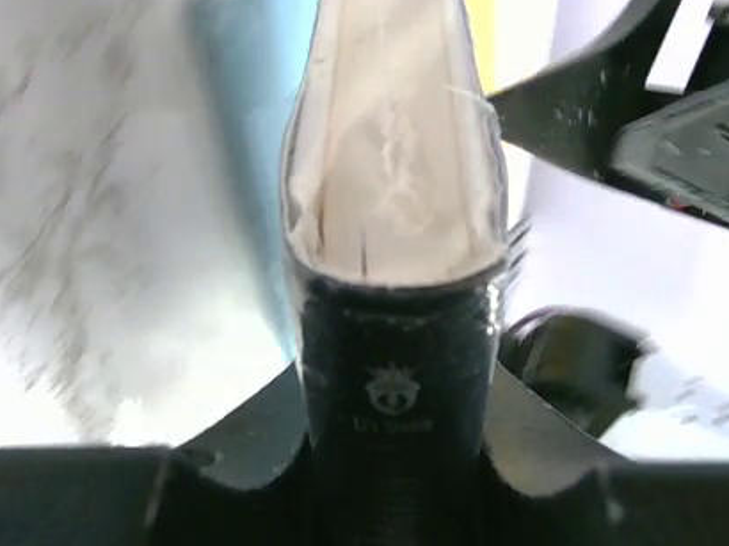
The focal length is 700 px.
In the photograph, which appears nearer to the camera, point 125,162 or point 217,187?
point 125,162

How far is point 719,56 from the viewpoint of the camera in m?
0.291

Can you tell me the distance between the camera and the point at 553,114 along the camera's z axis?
295 mm

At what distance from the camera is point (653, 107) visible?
0.303 metres

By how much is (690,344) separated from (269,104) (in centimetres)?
68.0

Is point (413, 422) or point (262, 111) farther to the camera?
point (262, 111)

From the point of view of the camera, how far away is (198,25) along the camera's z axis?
0.228 m

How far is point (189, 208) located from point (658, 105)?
20.6 centimetres

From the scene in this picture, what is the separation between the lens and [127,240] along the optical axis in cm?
22.5

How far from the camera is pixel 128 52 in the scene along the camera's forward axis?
0.206 m

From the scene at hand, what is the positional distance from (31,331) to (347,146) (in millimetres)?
168

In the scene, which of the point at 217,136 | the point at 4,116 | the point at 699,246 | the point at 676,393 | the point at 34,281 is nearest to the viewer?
the point at 4,116

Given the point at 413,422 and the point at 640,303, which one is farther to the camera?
the point at 640,303

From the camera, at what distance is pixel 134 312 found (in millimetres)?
236

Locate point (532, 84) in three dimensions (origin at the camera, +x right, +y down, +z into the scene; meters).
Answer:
(0.071, -0.080, 0.288)

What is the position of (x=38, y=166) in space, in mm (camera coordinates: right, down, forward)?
(-87, -29, 188)

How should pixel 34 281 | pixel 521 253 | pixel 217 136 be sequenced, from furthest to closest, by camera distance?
pixel 521 253, pixel 217 136, pixel 34 281

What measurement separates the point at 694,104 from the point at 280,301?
0.625ft

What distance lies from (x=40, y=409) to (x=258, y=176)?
0.108 meters

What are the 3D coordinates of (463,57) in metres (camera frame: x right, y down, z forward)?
(0.010, -0.022, 0.070)

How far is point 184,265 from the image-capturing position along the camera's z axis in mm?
253

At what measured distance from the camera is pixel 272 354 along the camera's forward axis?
328mm

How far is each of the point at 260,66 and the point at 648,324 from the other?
26.43 inches
